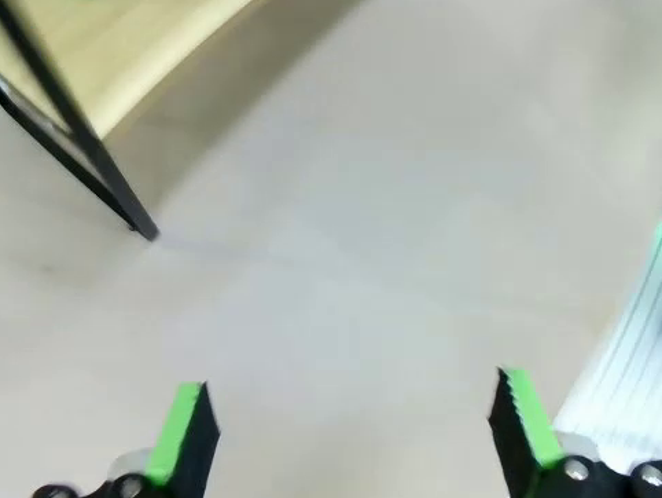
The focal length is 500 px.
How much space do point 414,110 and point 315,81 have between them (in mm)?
95

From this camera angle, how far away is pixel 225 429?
357 mm

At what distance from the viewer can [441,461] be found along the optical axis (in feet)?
1.232

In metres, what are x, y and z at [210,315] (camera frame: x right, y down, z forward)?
(-0.093, 0.051, 0.376)

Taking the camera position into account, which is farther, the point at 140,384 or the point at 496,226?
the point at 496,226

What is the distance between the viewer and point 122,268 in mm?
373

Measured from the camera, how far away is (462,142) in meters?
0.447

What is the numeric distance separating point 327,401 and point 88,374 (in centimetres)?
18.9

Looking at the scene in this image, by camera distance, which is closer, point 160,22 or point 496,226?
point 160,22

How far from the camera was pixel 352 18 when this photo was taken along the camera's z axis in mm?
461

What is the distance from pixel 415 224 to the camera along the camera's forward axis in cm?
42.0

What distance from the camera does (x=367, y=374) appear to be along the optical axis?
15.12 inches

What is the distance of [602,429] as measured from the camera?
0.547 metres

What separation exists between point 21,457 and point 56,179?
23.4cm

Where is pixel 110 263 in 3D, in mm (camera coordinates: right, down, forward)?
(-176, 11, 372)

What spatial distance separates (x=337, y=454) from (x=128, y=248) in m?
0.232

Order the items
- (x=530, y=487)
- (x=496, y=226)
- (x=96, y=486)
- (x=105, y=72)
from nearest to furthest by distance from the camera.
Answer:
(x=530, y=487) → (x=105, y=72) → (x=96, y=486) → (x=496, y=226)

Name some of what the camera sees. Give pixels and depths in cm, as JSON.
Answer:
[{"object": "shelf", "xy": [138, 22], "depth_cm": 24.5}]
